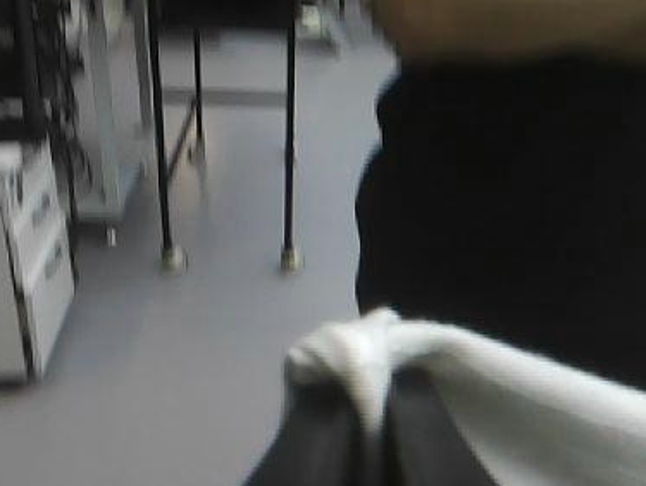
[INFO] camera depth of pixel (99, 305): 2.668 m
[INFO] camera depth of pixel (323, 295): 2.748 m
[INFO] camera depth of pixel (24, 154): 2.119 m
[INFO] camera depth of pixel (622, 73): 0.702 m
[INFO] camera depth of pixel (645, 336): 0.806 m
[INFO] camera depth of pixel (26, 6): 2.158 m
